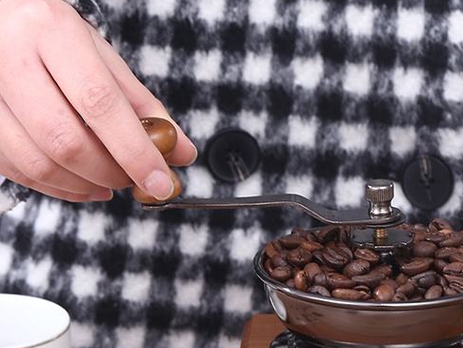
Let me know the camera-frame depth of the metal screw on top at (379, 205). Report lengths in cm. About 80.4 cm.
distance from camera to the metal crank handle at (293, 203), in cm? The depth is 80.9 cm.
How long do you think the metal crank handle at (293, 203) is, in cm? I'd say 11.0 cm.
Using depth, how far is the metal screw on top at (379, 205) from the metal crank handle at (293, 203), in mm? I get 37 mm.
